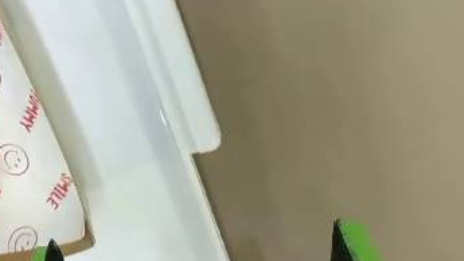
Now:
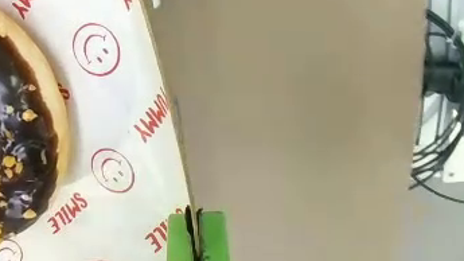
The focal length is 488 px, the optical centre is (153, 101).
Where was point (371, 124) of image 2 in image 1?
out of view
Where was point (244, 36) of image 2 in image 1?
[374, 153]
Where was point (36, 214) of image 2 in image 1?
moved
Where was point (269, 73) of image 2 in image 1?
[418, 200]
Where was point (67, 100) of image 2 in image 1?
moved
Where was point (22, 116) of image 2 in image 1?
moved
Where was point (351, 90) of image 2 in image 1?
out of view
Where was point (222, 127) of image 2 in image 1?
out of view
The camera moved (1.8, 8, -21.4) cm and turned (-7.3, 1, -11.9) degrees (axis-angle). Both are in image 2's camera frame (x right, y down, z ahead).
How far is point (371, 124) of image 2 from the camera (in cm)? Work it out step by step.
Match in image 1: out of view, so can't triangulate
Estimated depth ≈ 46.9 cm
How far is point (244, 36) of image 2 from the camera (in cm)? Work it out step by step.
Match in image 1: (374, 153)
Lens distortion: too large to triangulate
Estimated depth ≈ 44.9 cm
